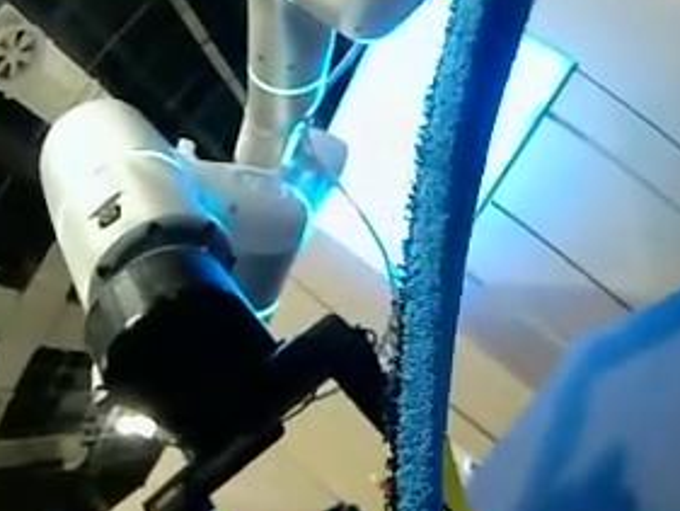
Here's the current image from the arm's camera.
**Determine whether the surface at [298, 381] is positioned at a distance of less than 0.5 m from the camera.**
Yes

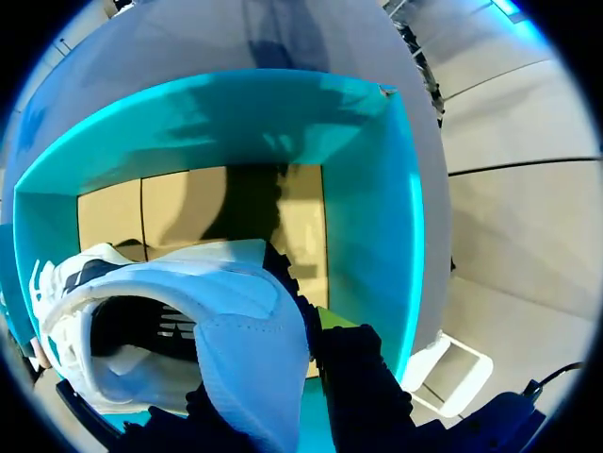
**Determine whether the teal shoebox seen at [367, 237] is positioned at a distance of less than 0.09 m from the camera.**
No

